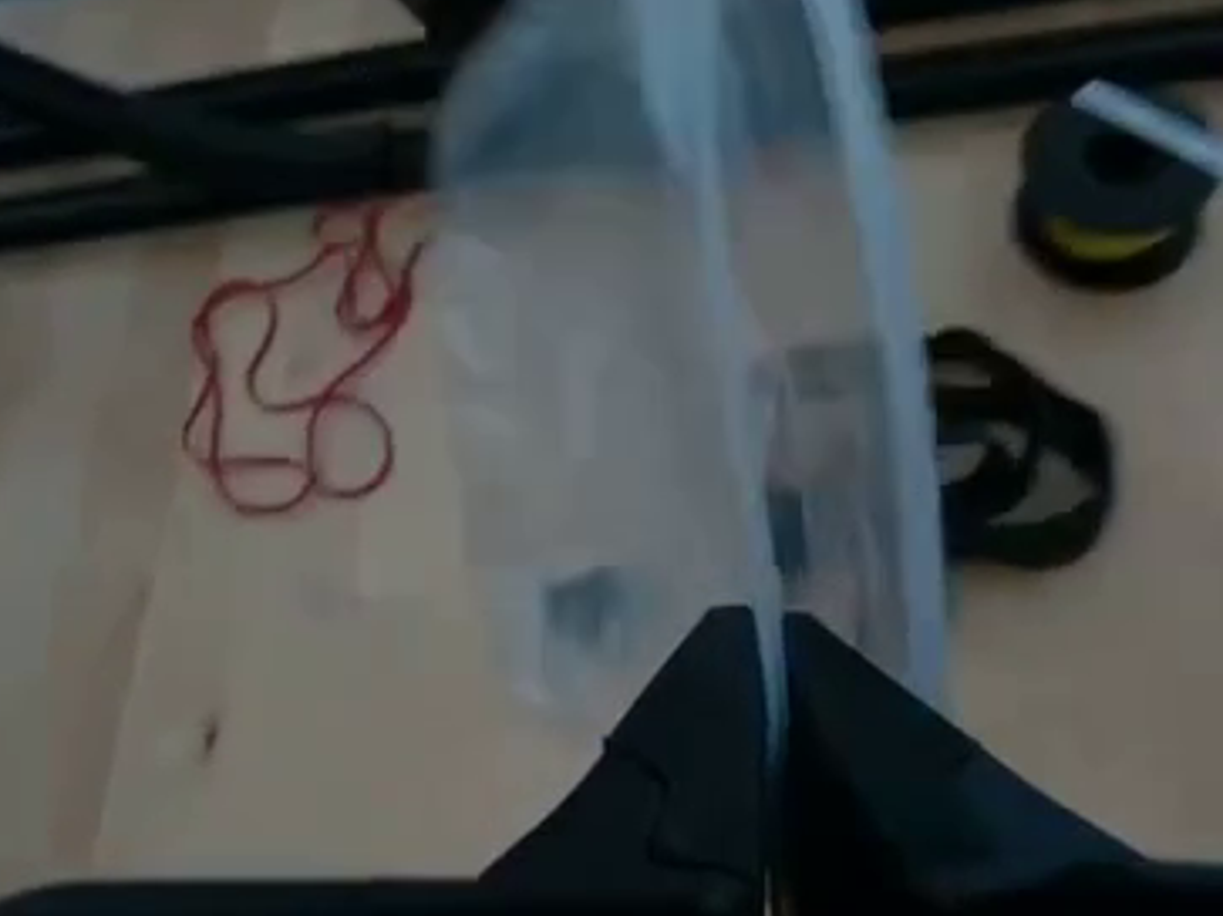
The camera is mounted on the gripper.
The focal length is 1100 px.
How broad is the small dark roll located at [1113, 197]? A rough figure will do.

0.07 meters

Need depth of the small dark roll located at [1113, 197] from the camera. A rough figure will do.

0.38 meters

